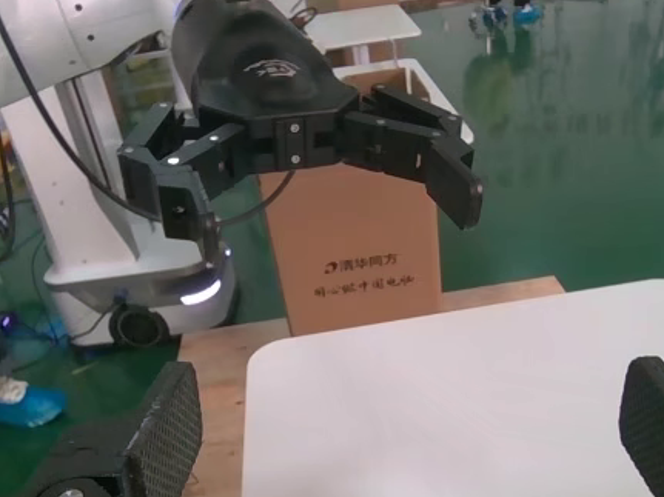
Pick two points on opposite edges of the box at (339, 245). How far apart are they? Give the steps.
Actual size ~ 35.3 cm
Opposite edges: (276, 256), (436, 230)
Size in the image = sqrt((436 - 276)**2 + (256 - 230)**2) = 162 px
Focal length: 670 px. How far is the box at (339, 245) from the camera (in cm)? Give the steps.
Distance = focal length * actual size / size in the image = 670 * 35.3 / 162 = 146.0 cm
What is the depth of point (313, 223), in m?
1.419
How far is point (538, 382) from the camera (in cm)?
71.5
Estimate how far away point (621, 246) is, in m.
2.198
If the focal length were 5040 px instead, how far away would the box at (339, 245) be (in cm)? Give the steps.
Distance = focal length * actual size / size in the image = 5040 * 35.3 / 162 = 1098.2 cm
